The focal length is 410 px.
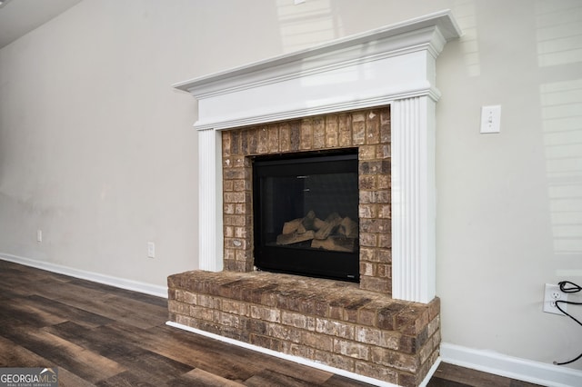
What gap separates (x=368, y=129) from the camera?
1988 millimetres

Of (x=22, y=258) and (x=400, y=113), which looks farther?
(x=22, y=258)

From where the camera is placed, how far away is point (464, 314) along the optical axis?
182 cm

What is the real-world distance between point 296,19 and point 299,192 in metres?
0.99

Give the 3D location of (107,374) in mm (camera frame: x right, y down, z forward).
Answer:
(-771, 763, 1718)

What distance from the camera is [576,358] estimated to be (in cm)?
158

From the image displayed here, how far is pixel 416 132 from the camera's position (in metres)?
1.78

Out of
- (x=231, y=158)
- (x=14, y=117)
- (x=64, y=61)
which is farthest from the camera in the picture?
(x=14, y=117)

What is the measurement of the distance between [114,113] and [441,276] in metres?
2.87

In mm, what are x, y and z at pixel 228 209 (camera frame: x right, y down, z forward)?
(-391, 100, 2561)

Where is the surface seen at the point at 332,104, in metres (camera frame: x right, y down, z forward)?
(0.20, -0.43, 2.00)

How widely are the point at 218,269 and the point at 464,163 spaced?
1.54 m

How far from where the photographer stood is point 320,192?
2260 millimetres

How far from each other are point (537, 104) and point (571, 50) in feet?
0.75

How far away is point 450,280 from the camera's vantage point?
1.86 metres

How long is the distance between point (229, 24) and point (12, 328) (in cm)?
221

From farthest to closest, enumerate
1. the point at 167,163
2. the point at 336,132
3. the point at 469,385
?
1. the point at 167,163
2. the point at 336,132
3. the point at 469,385

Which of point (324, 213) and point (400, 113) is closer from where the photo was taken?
point (400, 113)

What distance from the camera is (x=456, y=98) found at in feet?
6.05

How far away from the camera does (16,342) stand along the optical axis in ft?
6.73

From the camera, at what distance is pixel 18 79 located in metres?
4.66

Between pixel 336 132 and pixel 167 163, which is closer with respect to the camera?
pixel 336 132

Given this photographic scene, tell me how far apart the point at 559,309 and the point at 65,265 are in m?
3.98
